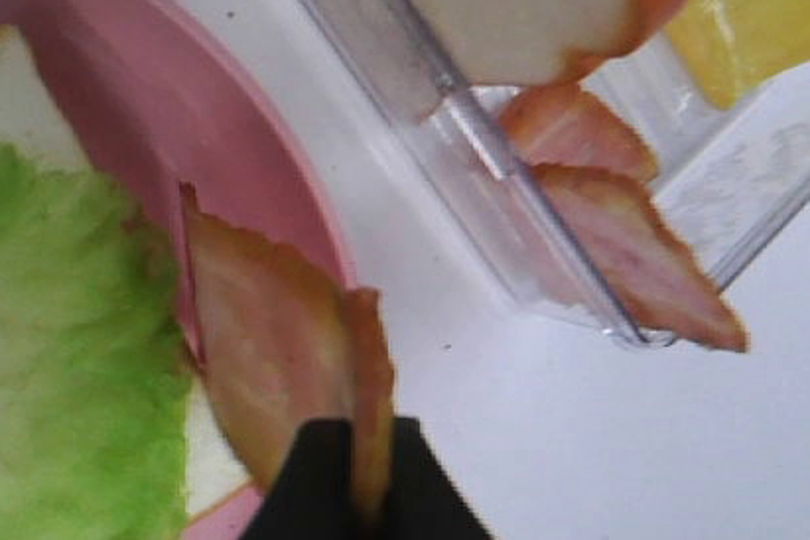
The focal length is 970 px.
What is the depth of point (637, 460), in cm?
28.3
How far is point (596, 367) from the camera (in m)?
0.279
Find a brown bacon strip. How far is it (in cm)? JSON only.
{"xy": [657, 276], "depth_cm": 19.0}
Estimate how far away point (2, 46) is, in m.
0.198
